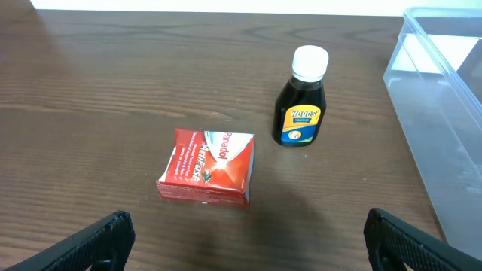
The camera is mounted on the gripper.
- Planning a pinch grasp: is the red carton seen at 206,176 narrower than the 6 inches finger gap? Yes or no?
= yes
